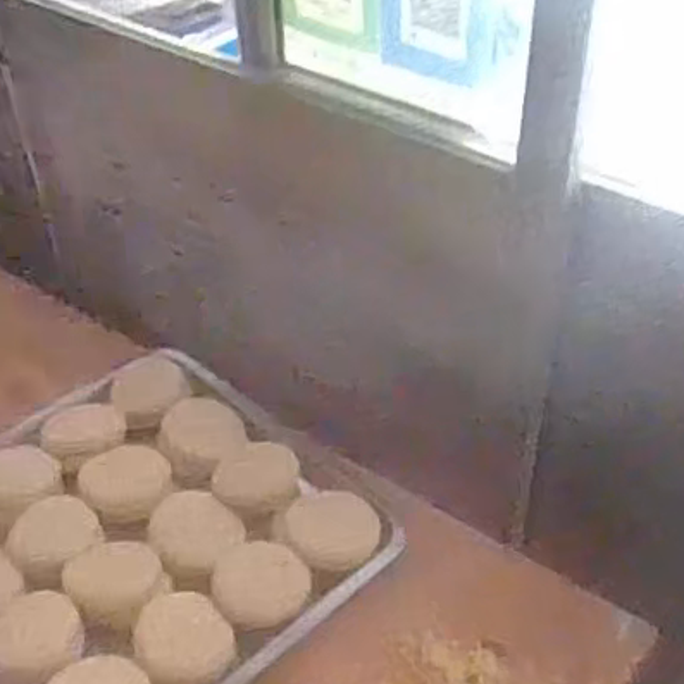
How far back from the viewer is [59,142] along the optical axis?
1.086 metres

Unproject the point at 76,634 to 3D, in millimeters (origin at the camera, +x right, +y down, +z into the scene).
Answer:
(-188, 207, 669)

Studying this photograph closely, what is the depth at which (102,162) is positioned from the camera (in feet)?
3.518

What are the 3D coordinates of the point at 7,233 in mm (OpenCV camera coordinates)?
(-363, -113, 1078)

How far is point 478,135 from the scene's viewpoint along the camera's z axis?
75.5 cm

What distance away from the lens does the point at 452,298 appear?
944mm

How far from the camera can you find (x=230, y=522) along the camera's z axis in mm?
730

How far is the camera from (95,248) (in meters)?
1.073

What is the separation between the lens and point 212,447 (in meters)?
0.805

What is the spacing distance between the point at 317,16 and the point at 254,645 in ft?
1.610

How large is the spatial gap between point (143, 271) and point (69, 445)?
0.971ft

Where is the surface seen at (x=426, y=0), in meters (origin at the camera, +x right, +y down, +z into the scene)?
(0.060, -0.245, 0.760)

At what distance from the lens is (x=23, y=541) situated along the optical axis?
734mm

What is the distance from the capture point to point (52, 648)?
65.9 cm
